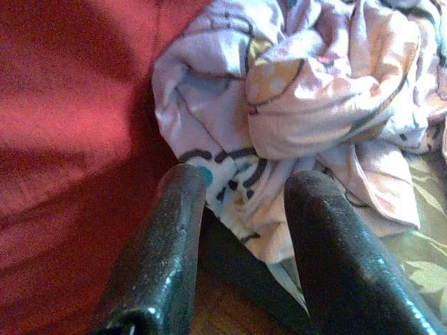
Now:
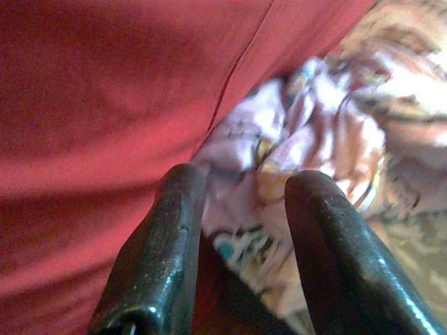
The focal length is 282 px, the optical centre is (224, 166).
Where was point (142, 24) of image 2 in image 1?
out of view
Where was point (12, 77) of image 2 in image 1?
out of view
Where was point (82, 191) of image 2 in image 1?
out of view
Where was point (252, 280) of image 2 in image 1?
[236, 224]
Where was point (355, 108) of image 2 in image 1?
[377, 6]
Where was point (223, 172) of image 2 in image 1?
[201, 78]
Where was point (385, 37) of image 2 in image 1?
out of view
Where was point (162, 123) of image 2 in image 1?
out of view
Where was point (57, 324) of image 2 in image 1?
out of view
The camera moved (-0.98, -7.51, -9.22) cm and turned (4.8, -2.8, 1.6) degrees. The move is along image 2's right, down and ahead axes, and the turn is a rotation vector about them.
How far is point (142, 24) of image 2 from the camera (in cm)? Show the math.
Same point in image 1: out of view, so can't triangulate
Depth ≈ 10.8 cm
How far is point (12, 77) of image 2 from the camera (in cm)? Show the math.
Same point in image 1: out of view, so can't triangulate
Depth ≈ 8.5 cm
